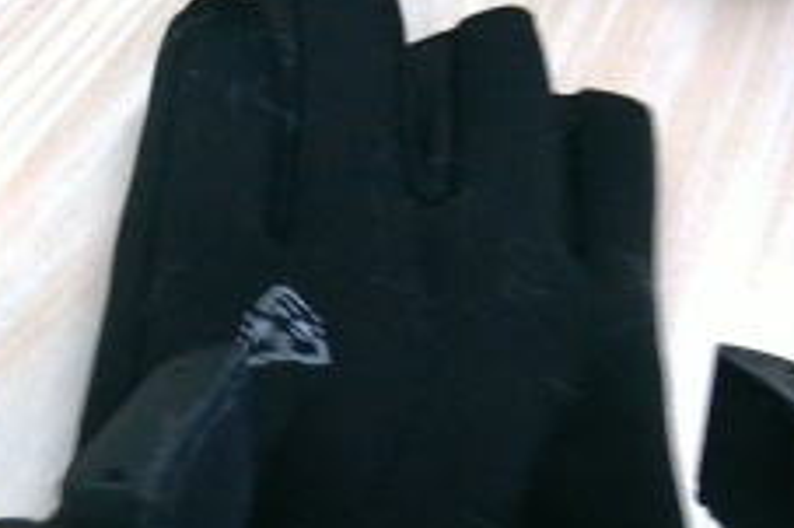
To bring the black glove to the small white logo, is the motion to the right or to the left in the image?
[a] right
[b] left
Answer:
[b] left
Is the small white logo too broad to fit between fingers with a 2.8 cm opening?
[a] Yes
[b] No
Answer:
[b] No
